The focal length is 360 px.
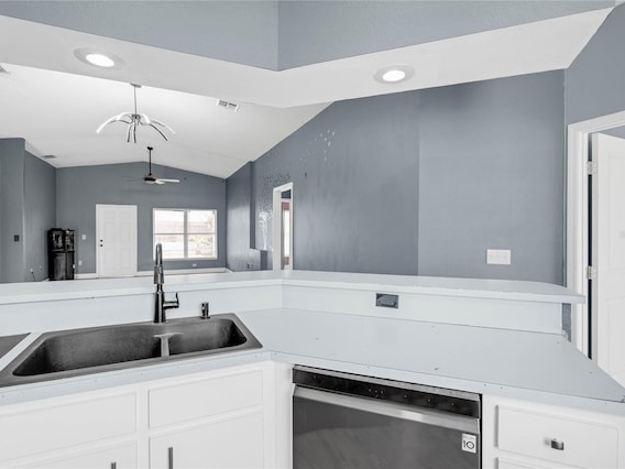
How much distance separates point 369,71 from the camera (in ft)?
5.37

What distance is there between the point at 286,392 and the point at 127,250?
10297 millimetres

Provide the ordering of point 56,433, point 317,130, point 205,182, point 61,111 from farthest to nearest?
point 205,182, point 61,111, point 317,130, point 56,433

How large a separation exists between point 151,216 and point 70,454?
10.3m

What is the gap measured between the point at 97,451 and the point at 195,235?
34.3 feet

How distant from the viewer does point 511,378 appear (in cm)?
111

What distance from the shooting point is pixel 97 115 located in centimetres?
552

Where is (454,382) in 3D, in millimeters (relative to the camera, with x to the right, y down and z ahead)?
(437, 455, 1108)

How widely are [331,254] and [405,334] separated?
8.55ft

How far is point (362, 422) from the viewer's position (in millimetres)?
1166

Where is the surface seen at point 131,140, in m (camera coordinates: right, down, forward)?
(-3.85, -2.00, 7.56)

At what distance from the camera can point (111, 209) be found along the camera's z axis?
1005cm

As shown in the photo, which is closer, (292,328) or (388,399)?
(388,399)

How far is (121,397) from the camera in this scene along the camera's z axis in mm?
1112

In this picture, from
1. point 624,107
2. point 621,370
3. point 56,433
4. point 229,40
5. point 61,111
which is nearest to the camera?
point 56,433

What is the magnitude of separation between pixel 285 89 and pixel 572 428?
1.77 metres

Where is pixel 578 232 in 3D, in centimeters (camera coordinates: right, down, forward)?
(187, -1, 255)

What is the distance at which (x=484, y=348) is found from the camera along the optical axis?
4.48 feet

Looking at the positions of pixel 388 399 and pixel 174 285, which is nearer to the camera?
pixel 388 399

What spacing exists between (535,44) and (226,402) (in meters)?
1.80

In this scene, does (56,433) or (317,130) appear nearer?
(56,433)

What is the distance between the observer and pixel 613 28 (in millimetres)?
2366

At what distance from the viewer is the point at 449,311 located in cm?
169
